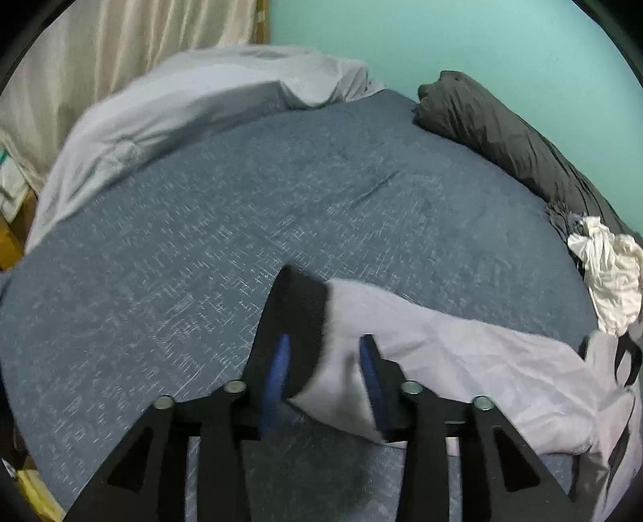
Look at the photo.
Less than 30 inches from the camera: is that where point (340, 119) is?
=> Yes.
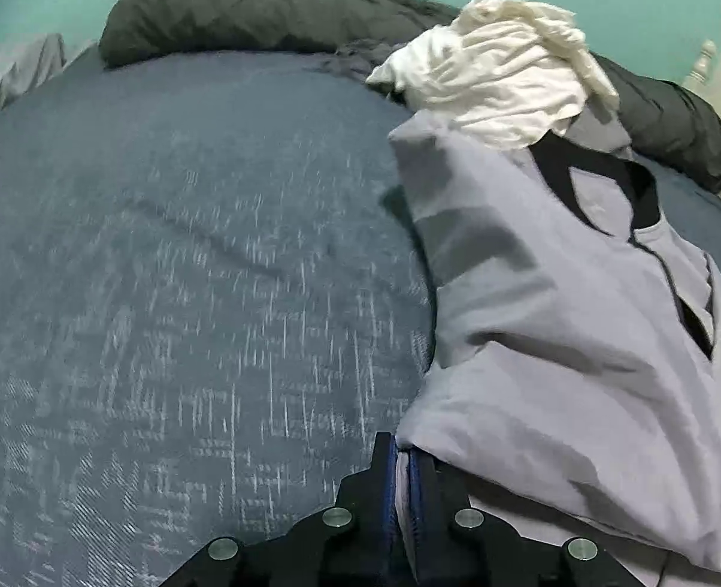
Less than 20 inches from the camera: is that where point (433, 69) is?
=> Yes.
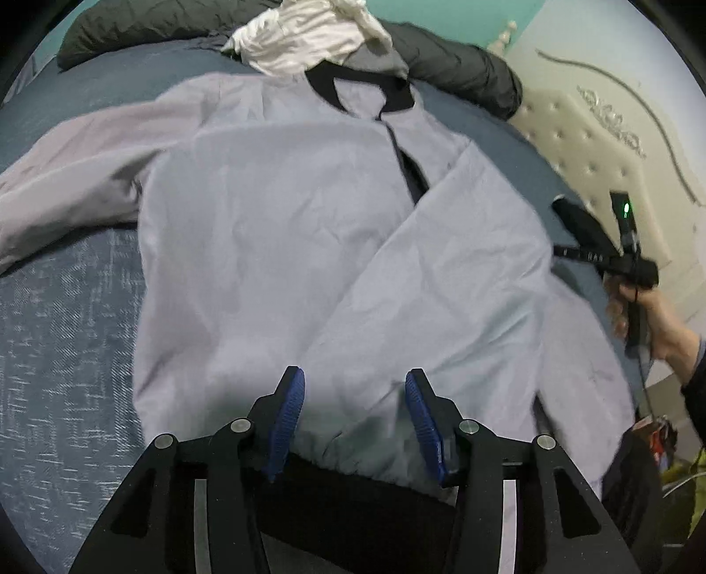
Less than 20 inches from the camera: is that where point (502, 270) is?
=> Yes.
